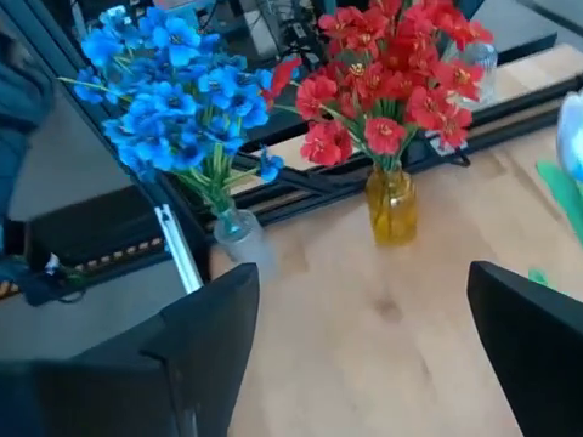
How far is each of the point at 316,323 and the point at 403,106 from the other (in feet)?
0.991

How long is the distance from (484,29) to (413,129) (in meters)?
0.114

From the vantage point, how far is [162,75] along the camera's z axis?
1.081ft

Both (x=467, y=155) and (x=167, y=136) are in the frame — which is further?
(x=467, y=155)

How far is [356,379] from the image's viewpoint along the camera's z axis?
44.8 centimetres

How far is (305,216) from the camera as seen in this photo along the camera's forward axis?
2.058ft

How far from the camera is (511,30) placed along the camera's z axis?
2.332 meters

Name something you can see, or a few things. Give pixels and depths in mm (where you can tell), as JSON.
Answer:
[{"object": "red flowers", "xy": [391, 67], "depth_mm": 323}, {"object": "blue flowers", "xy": [179, 79], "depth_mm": 326}, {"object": "amber vase", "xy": [391, 208], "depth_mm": 491}, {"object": "transparent vase", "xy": [235, 233]}]

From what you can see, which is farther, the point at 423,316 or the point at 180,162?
the point at 423,316

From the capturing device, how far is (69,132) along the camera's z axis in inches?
106.70

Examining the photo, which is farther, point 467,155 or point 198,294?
point 467,155

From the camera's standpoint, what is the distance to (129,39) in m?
0.330

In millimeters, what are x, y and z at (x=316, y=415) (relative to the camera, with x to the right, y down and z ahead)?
(28, 218, 436)

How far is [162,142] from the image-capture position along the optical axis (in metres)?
0.337

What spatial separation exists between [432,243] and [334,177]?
0.181 metres

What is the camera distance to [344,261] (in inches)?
21.76

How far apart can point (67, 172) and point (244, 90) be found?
2432mm

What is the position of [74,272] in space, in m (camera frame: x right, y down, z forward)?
(-0.342, 0.085, 0.652)
